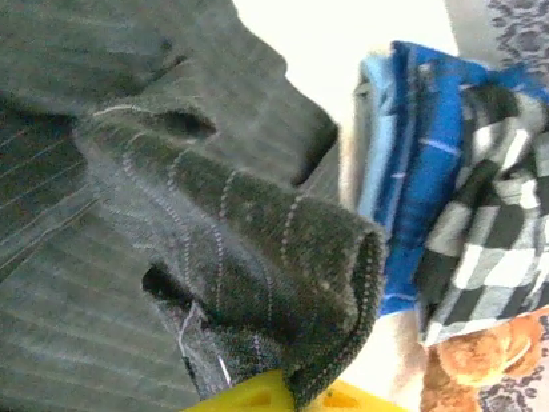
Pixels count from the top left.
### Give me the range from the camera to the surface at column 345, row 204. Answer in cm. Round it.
44

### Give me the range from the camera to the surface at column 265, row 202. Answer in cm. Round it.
8

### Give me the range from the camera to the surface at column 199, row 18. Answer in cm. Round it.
30

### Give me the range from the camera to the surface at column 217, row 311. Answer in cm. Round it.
11

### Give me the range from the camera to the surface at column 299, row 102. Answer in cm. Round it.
38

